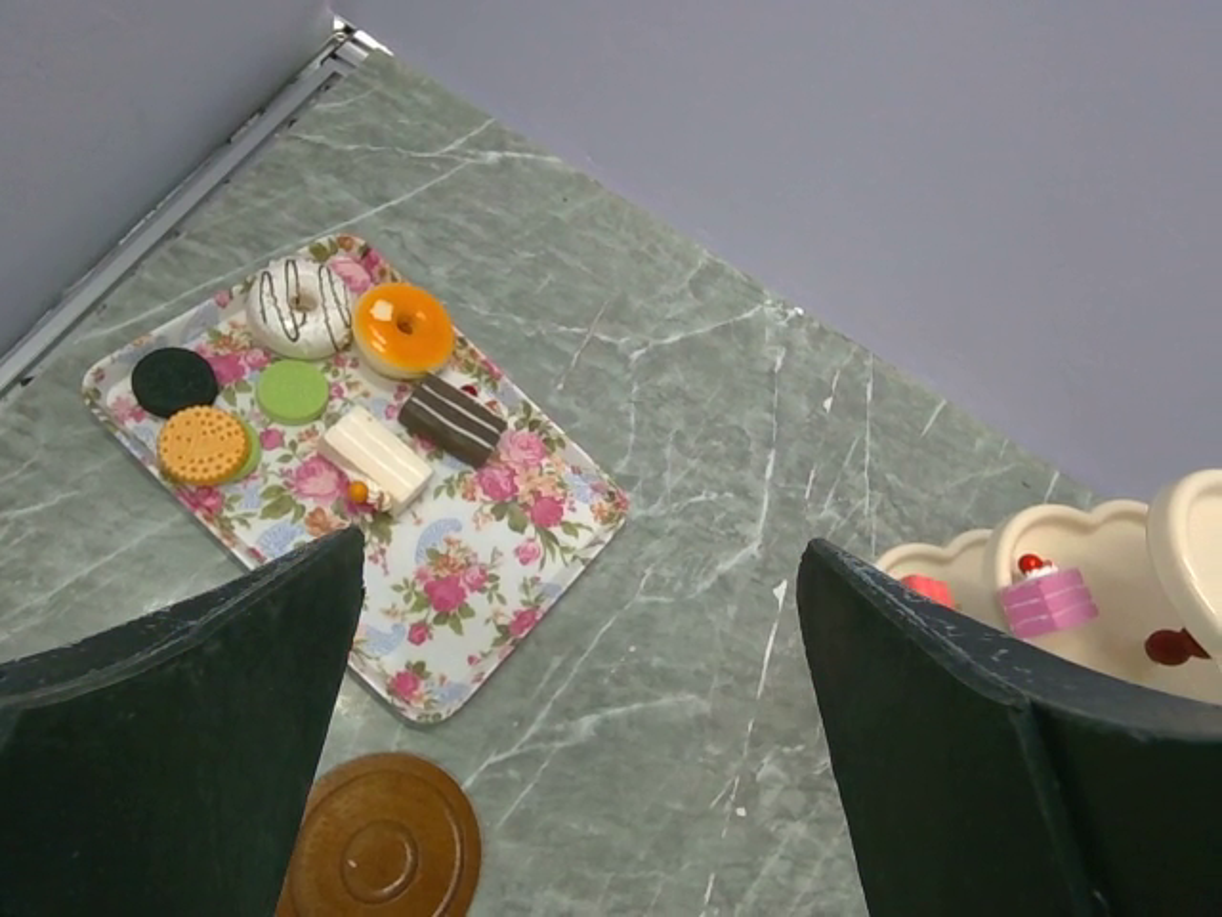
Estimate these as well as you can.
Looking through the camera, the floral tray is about 19 inches away.
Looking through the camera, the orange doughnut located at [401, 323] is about 20 inches away.
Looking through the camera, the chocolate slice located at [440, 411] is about 20 inches away.
